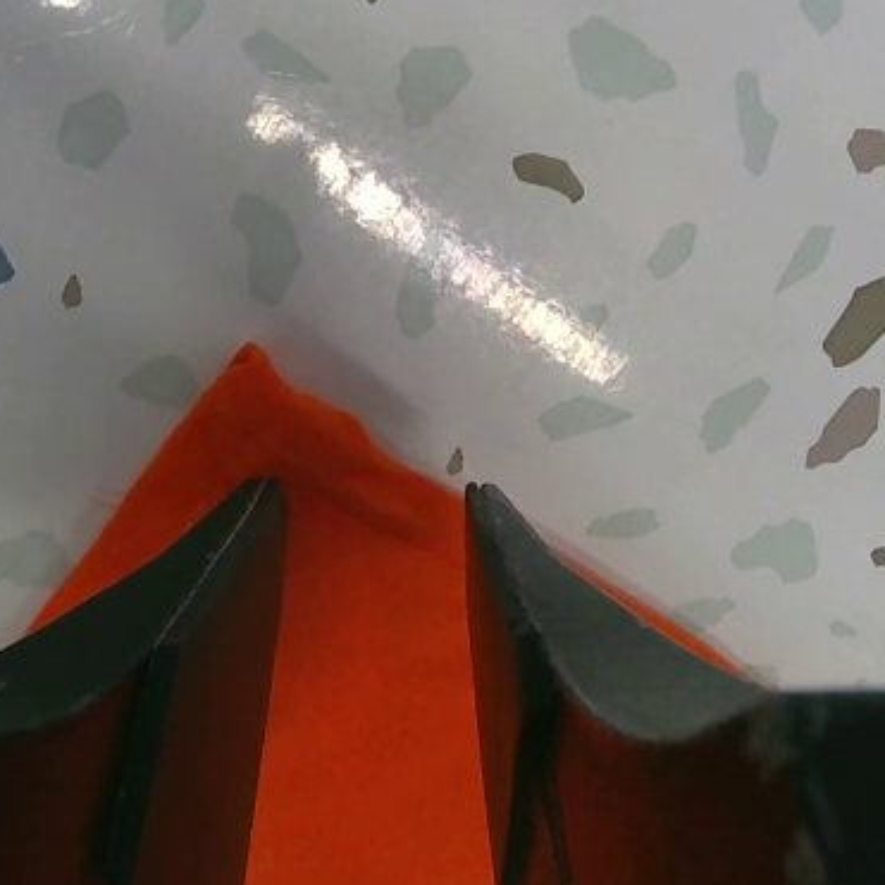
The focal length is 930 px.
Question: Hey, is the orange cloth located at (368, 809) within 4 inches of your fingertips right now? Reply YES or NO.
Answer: YES.

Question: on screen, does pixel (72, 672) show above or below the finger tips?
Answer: Below.

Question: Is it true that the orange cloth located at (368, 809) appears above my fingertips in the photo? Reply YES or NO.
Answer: NO.

